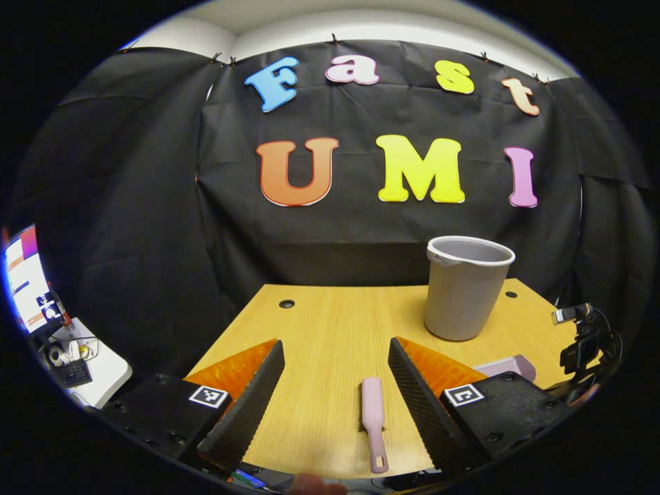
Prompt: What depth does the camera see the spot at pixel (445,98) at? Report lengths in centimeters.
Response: about 59.5 centimetres

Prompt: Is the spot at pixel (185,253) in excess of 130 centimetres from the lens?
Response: nope

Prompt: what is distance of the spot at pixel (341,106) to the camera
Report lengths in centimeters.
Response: about 66.1 centimetres

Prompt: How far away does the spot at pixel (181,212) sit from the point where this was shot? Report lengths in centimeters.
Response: about 60.0 centimetres

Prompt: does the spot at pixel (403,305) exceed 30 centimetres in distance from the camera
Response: yep

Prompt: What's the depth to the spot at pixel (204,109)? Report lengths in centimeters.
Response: about 62.8 centimetres

